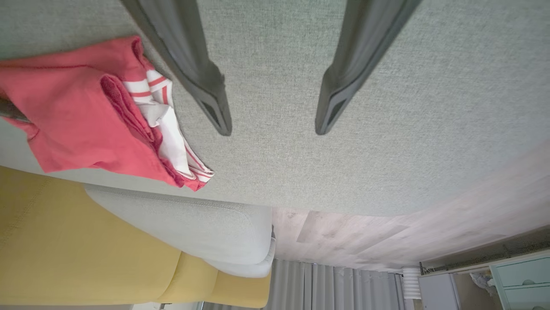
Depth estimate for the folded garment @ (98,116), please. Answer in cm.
It's about 16.7 centimetres away.

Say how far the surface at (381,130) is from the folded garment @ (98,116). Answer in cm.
roughly 24.9 centimetres

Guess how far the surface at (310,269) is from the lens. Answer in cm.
326.4 centimetres, roughly.

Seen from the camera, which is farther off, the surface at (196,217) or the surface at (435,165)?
The surface at (196,217), by depth.

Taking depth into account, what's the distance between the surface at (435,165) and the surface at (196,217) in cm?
Roughly 59.2 centimetres.

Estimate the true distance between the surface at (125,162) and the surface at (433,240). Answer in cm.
Roughly 217.7 centimetres in a straight line.

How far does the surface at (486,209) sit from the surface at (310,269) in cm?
~273.5 centimetres

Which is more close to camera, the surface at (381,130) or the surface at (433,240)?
That's the surface at (381,130).

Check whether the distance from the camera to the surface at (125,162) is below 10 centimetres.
No

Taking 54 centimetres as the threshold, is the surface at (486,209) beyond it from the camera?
Yes

